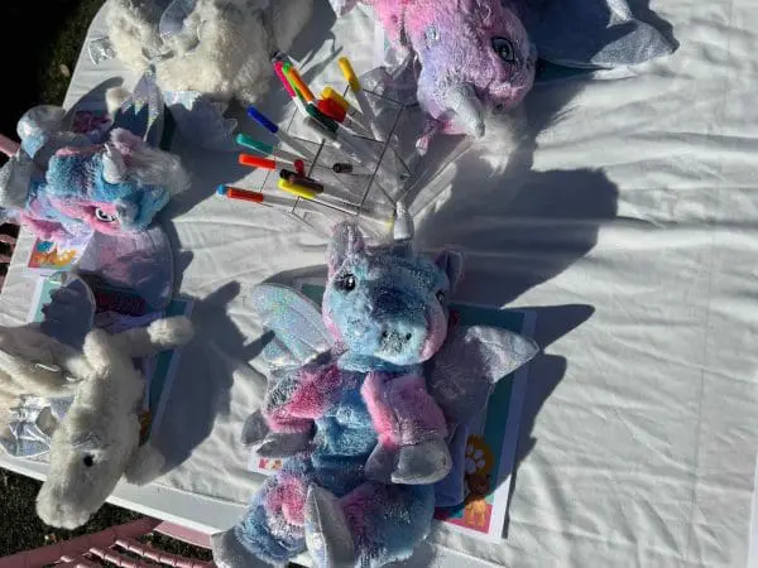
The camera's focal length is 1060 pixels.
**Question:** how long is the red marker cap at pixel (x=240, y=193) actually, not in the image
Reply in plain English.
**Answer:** It's about 0.048 meters long.

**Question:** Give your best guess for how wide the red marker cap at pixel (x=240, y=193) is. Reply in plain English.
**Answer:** About 0.010 meters across.

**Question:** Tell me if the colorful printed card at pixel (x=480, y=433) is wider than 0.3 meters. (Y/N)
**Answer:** N

